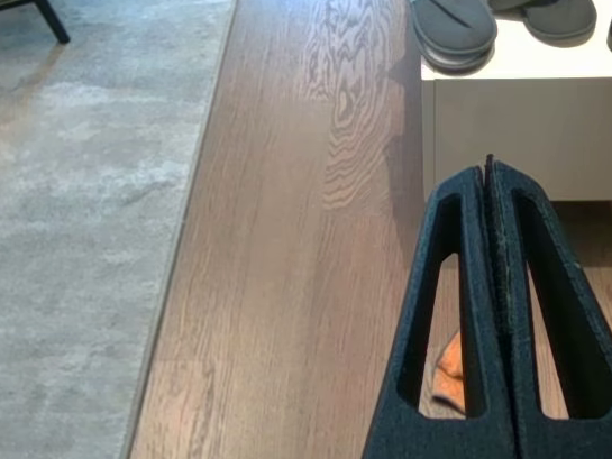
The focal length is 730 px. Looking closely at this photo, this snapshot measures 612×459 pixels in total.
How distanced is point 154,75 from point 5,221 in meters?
0.461

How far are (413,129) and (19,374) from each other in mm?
872

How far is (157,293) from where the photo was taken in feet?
4.482

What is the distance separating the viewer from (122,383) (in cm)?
126.9

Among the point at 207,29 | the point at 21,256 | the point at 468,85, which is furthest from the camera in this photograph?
the point at 207,29

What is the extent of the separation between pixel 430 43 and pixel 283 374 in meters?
0.597

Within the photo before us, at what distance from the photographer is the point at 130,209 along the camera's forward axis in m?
1.489

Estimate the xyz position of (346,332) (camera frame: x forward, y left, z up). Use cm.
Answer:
(126.7, -7.0, -18.0)

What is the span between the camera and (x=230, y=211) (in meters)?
1.458

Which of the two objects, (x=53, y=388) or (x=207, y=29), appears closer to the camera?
(x=53, y=388)

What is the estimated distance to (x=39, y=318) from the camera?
4.492ft

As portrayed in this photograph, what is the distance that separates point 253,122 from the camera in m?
1.593

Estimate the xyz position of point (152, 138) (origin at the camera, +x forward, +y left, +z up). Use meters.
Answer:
(1.596, 0.323, 0.194)

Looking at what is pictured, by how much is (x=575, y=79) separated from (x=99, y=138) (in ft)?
3.364

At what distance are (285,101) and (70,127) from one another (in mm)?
464

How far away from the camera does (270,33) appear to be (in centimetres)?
176.4

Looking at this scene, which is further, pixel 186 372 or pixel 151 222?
pixel 151 222

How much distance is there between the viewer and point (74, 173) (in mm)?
1565

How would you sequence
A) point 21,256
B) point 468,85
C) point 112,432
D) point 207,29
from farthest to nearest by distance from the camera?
point 207,29 → point 21,256 → point 112,432 → point 468,85

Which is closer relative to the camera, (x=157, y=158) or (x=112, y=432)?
(x=112, y=432)

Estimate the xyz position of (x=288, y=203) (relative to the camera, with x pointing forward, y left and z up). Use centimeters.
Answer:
(145.1, 3.5, 5.2)

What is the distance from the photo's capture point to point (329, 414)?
3.886ft

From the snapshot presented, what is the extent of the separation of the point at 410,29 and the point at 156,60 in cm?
60.3
